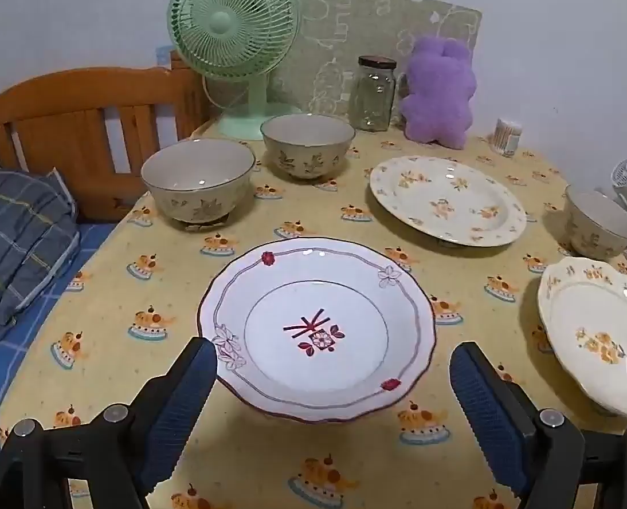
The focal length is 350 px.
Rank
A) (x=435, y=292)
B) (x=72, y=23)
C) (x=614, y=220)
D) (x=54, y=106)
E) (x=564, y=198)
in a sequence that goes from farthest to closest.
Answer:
(x=54, y=106) → (x=72, y=23) → (x=564, y=198) → (x=614, y=220) → (x=435, y=292)

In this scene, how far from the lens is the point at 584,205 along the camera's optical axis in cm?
39.2

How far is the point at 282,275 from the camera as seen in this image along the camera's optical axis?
1.017ft

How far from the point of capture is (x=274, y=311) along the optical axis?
0.290m

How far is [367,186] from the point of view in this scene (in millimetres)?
469

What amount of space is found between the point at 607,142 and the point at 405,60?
572 millimetres

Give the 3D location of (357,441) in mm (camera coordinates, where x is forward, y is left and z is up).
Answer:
(211, -28, -126)

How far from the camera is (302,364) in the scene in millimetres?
252

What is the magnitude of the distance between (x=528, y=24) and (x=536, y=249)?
51.2 cm

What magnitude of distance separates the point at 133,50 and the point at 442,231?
76.0 centimetres

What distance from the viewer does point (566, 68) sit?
0.549m

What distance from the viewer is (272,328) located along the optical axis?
0.276 meters

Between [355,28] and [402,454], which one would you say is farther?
[355,28]

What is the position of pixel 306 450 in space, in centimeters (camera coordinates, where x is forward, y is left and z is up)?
(20.5, 0.6, -12.9)

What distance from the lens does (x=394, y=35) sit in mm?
587

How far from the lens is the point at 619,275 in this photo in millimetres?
301

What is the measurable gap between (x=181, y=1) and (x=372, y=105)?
0.383 metres

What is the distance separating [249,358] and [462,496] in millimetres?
180

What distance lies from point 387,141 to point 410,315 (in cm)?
42.2

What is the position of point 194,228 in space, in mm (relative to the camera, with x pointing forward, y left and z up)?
(374, 132, 28)

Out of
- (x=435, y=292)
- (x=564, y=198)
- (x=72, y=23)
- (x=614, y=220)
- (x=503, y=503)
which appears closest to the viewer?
(x=503, y=503)

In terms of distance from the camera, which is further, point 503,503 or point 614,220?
point 614,220

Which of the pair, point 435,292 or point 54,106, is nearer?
point 435,292
